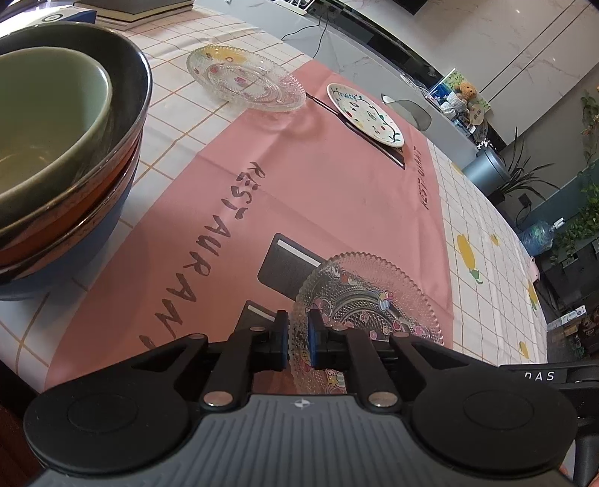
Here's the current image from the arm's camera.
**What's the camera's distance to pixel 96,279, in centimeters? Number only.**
12.0

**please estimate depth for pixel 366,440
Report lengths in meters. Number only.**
0.044

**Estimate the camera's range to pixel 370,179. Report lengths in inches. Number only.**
11.9

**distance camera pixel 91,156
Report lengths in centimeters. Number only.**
6.3

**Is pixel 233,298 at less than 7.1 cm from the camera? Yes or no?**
No.

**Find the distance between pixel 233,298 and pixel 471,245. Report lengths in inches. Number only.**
14.6

